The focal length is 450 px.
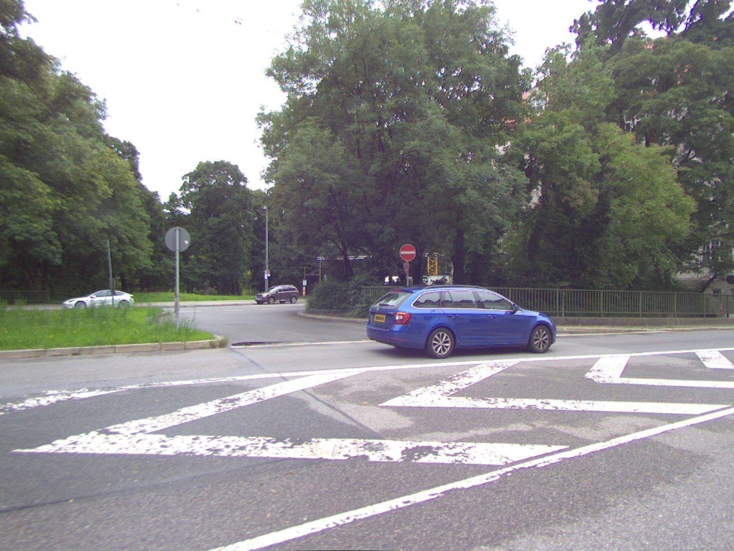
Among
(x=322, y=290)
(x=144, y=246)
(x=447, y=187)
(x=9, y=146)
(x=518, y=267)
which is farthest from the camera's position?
(x=144, y=246)

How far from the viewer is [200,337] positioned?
34.4 ft

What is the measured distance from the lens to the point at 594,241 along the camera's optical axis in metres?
23.7

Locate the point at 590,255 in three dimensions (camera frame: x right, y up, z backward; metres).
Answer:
(11.81, 1.02, -24.58)

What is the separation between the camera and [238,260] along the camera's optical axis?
69.1m

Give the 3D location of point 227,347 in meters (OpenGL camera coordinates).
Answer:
(-3.07, -1.53, -9.82)

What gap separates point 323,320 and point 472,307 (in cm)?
769

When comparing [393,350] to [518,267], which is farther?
[518,267]

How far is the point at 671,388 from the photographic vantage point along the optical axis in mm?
6826

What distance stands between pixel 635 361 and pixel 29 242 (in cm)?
3815

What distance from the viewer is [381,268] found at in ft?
79.5

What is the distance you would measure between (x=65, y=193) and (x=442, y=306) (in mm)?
12077

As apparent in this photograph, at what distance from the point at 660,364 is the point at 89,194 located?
16284 mm

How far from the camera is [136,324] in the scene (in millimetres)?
11880

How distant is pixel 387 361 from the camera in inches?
335

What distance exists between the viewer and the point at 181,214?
69.5m

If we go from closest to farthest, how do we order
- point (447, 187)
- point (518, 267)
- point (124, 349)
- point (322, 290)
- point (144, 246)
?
point (124, 349)
point (447, 187)
point (322, 290)
point (518, 267)
point (144, 246)

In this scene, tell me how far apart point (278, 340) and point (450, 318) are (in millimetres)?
4306

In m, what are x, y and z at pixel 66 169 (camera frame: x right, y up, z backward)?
(-8.73, 2.96, -12.71)

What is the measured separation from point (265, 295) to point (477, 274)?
81.9ft

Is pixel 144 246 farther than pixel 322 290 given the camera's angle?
Yes

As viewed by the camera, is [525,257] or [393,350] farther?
[525,257]

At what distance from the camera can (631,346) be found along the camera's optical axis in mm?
11664
